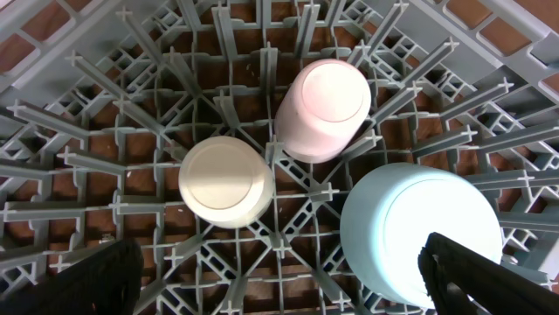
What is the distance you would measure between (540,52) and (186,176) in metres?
0.312

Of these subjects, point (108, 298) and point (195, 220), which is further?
point (195, 220)

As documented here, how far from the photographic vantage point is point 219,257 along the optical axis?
0.881 feet

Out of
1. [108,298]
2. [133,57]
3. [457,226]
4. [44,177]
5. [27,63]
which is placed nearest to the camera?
[108,298]

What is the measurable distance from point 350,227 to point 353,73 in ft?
0.391

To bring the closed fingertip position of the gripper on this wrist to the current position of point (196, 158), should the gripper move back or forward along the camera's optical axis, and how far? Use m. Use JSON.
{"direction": "forward", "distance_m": 0.096}

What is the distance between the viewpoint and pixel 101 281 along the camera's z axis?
7.4 cm

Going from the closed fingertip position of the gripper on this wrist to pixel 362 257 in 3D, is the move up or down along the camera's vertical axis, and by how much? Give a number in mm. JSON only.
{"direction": "down", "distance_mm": 42}

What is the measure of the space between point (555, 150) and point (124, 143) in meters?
0.456

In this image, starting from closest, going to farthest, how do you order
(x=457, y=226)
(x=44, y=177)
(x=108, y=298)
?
(x=108, y=298) → (x=457, y=226) → (x=44, y=177)

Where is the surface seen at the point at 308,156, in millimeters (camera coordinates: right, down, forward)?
(29, 0, 263)

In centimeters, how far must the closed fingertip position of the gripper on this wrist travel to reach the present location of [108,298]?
5.0

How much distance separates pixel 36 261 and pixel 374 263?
11.77 inches

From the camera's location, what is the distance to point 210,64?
1.017 feet

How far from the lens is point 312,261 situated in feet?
0.920

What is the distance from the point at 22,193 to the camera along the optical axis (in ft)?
0.929

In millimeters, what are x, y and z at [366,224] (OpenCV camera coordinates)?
(65, 50, 207)

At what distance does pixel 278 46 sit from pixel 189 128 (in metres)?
0.134

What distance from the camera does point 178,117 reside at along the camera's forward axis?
0.289m

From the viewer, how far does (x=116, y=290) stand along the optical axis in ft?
0.270

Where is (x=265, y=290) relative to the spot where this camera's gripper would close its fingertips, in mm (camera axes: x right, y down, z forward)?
(-11, 97, 183)

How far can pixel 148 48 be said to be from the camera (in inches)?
10.67

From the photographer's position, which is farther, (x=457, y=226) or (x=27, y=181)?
(x=27, y=181)

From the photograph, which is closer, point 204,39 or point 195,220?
point 195,220

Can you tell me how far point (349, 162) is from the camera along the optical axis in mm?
297

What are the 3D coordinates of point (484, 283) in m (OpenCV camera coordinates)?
(0.050, 0.030, 0.067)

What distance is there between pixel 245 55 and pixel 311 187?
0.158 m
